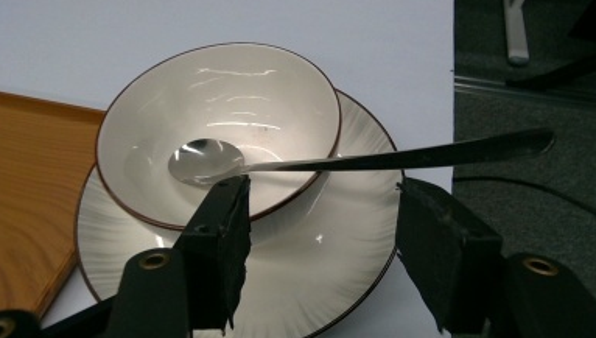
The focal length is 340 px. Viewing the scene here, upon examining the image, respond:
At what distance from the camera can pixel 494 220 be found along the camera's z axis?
3.167 feet

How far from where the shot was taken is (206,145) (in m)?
0.187

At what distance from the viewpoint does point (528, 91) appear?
4.117ft

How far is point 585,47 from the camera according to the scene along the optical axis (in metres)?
1.376

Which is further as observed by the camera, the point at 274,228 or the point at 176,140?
the point at 176,140

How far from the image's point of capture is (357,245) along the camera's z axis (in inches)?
7.24

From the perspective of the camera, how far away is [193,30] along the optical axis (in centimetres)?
33.4

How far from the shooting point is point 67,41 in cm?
33.3

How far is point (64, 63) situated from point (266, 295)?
300 millimetres

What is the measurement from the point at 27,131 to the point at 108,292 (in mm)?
177

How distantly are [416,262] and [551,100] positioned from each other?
4.781 ft

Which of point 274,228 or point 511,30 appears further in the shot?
point 511,30

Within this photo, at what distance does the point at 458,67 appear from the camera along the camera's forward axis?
134.6 cm

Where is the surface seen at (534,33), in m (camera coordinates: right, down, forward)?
(0.994, -0.569, 1.446)

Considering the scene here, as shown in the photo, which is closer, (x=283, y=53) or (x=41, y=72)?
(x=283, y=53)

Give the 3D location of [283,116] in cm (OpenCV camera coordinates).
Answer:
(-0.8, -3.1, 19.8)

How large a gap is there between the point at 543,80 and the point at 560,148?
0.908ft
